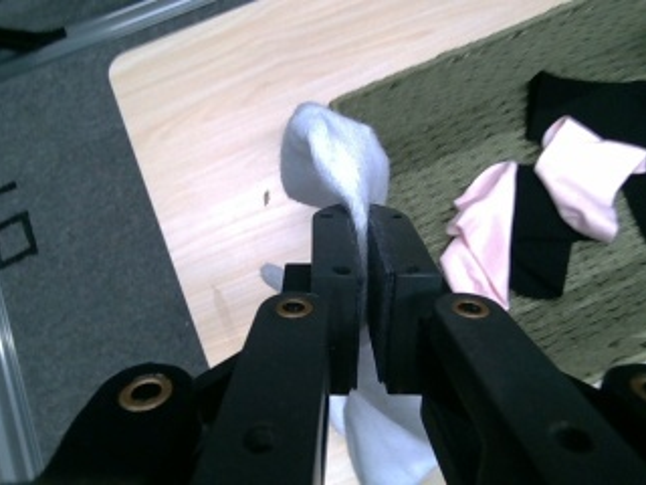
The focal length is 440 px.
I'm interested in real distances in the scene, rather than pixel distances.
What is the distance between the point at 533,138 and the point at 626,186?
100 mm

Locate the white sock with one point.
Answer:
(334, 160)

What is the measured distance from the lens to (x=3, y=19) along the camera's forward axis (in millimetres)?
1248

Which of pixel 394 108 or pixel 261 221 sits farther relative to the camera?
pixel 261 221

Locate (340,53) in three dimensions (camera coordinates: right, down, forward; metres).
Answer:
(0.019, -0.205, 0.475)

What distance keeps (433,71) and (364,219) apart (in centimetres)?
28.3

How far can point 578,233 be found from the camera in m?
0.41

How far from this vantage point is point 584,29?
1.268 ft

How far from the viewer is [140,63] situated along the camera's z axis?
1.593 ft

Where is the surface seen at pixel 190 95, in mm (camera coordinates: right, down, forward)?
(-143, -158, 474)

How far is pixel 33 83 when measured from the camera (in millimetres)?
1204

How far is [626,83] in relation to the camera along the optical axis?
440 mm

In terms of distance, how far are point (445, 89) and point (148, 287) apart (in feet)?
2.98

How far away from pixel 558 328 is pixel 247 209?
320 mm

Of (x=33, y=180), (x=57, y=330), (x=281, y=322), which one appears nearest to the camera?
(x=281, y=322)

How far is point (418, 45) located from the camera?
472mm

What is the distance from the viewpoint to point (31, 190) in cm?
114.3

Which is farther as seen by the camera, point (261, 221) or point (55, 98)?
point (55, 98)
